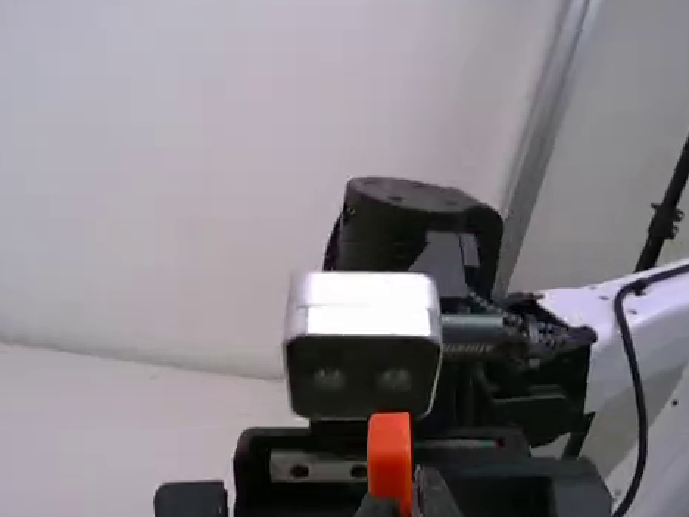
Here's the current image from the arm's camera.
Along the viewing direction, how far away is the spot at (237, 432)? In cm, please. I'd say 82.1 centimetres.
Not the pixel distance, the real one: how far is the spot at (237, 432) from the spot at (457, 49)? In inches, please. Roughly 24.8 inches.
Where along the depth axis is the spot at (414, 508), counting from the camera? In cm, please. I'd say 7.7 centimetres.
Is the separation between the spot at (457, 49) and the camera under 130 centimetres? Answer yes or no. yes
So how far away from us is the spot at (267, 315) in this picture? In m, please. 0.943 metres from the camera.
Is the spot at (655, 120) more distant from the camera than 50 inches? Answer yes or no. no
